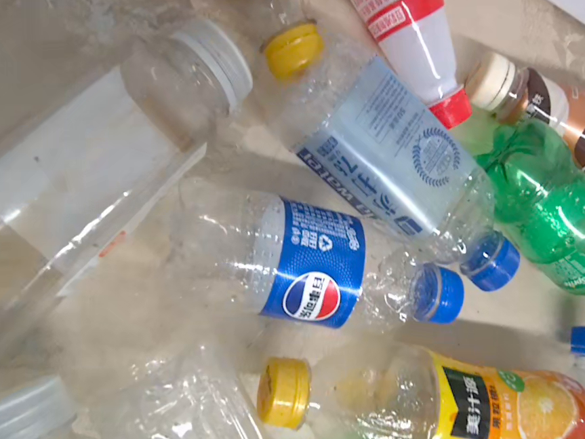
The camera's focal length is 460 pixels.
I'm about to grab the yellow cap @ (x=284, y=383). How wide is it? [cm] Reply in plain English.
2.4 centimetres or so.
